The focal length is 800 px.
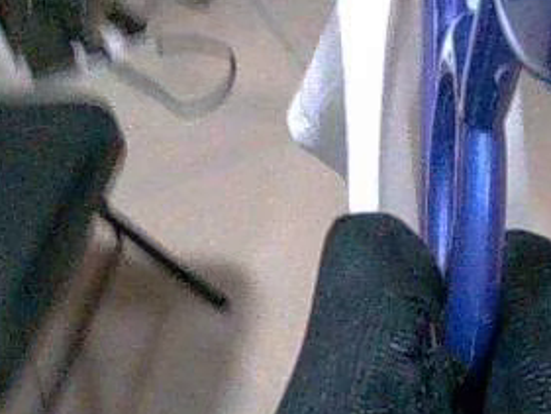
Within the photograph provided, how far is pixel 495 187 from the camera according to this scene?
0.073 metres

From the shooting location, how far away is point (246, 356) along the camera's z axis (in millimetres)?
980

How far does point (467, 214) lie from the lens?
7.3 cm

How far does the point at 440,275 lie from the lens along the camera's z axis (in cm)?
7.9

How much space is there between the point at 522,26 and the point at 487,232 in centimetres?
2.1

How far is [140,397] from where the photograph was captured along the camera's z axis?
98.3 centimetres

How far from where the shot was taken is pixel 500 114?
0.071 metres

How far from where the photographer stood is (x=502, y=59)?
66 millimetres

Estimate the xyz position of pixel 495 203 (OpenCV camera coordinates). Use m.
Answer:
(0.021, 0.000, 0.073)

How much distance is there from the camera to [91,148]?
2.641 feet

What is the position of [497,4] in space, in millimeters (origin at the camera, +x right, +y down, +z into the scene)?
(18, -17, 64)

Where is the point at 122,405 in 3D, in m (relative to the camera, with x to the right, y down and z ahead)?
(-0.178, 0.236, 0.982)

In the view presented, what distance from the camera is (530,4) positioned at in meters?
0.058
